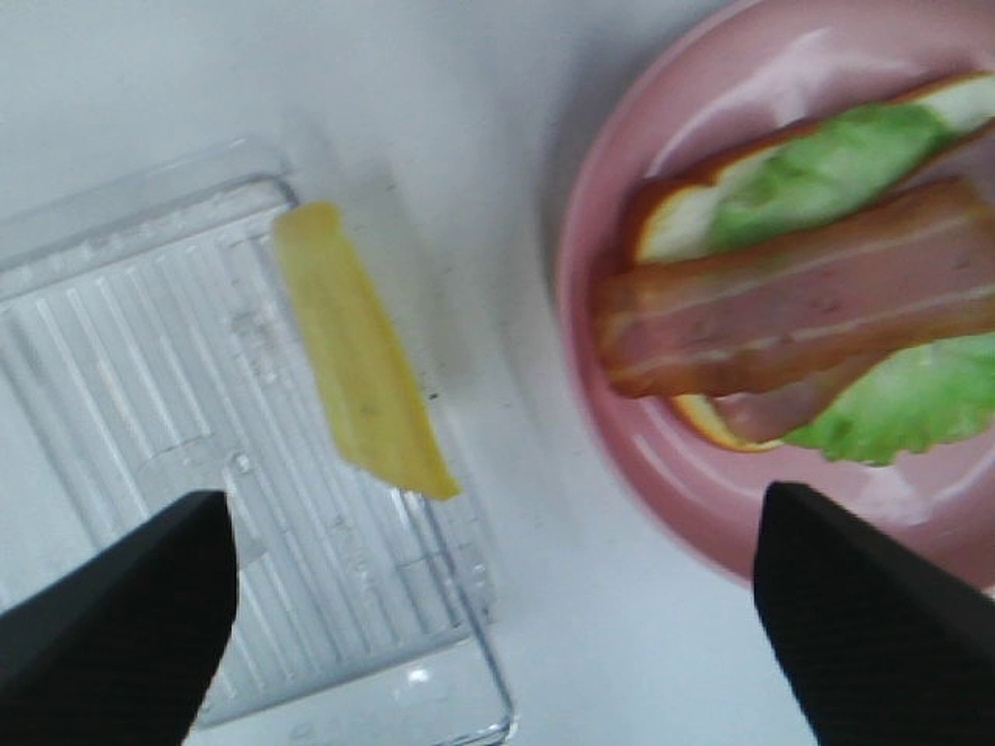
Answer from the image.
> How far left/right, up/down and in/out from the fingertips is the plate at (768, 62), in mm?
right by 91; up by 67; forward by 163
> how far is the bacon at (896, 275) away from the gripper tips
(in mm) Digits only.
175
